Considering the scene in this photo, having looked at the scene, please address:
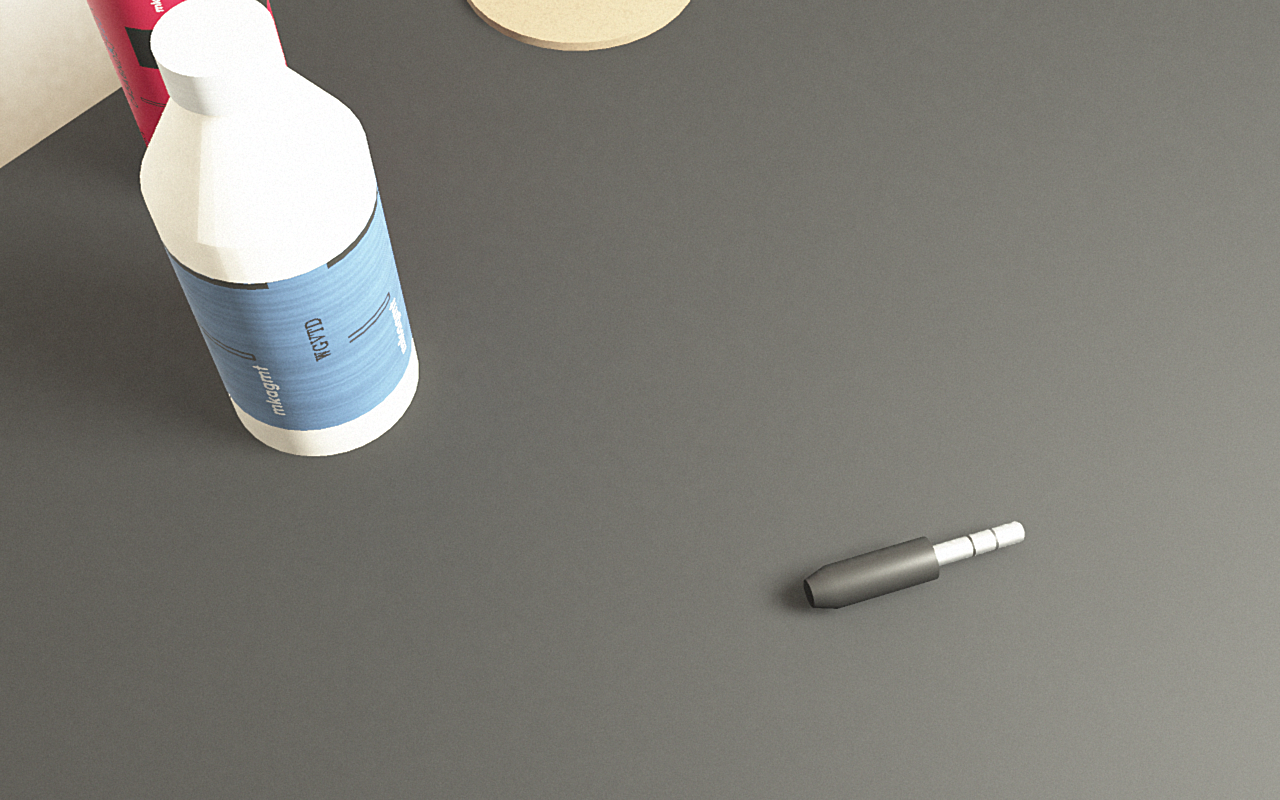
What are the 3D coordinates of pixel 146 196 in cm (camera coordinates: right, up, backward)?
(-13.1, 5.4, -38.3)

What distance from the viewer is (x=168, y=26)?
35.6 centimetres

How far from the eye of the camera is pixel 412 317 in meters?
0.490

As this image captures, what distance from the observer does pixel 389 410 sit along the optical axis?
0.459 m

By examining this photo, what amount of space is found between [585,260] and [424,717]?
17.3 centimetres

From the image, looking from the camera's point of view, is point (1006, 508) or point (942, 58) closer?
point (1006, 508)

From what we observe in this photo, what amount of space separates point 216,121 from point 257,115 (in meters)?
0.010

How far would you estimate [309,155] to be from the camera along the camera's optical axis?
0.373 metres

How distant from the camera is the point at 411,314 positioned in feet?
1.611

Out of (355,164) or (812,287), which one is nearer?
(355,164)

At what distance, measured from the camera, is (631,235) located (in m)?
0.510

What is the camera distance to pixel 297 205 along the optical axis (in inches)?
14.73

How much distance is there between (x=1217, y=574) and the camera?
0.433 m

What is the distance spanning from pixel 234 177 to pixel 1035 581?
0.257 meters

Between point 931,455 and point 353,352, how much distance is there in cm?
18.3

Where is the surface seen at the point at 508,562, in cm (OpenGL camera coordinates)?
(-4.0, -4.9, -43.7)

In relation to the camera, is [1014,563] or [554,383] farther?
[554,383]
